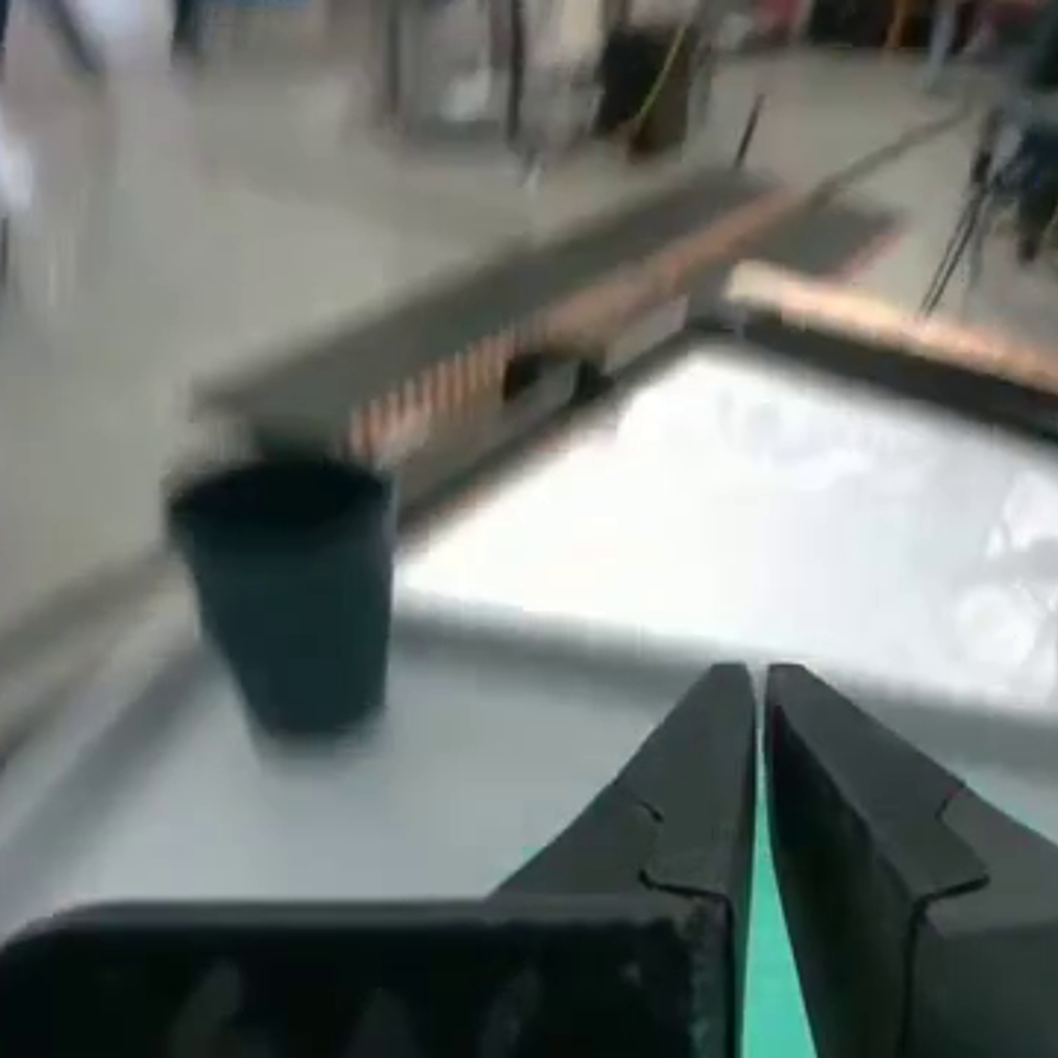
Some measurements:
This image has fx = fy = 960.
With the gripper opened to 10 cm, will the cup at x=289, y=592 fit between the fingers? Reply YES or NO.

YES

